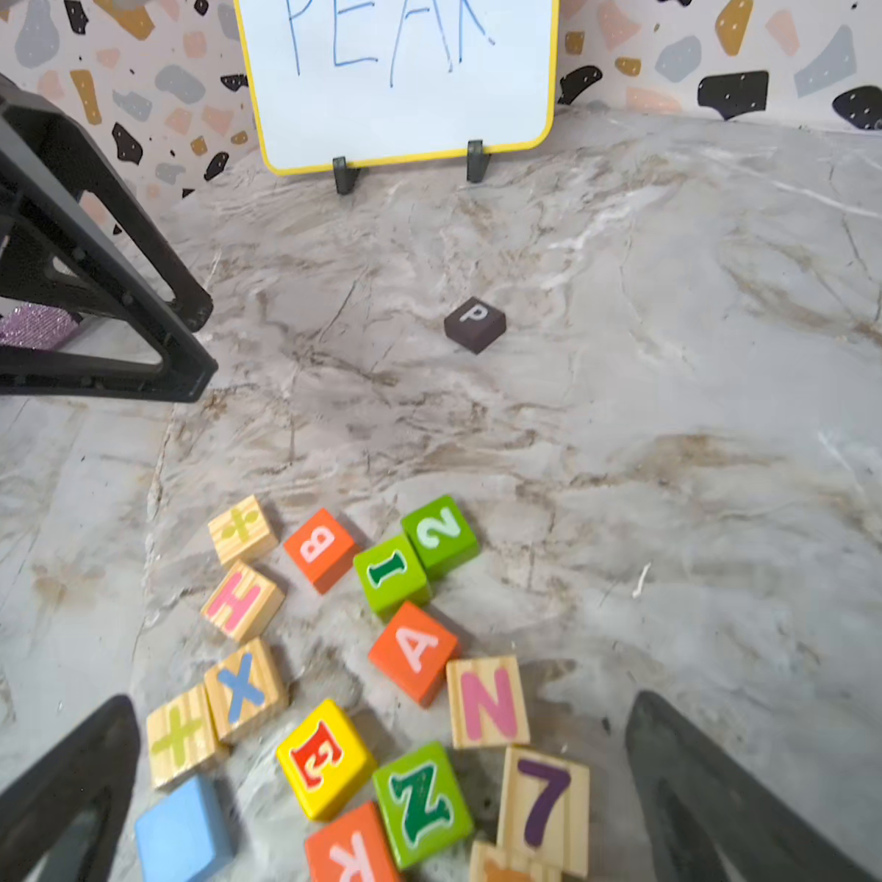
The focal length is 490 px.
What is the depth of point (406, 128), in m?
0.47
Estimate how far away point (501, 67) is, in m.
0.42
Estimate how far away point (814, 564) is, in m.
0.21
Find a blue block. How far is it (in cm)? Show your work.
Location: (181, 831)
Endpoints: (137, 847), (224, 820)
Apparent size = √((224 − 137)² + (847 − 820)²) = 91 px
Real size ≈ 3.4 cm
Depth = focal length × real size / apparent size = 490 × 3.4 / 91 = 18.3 cm
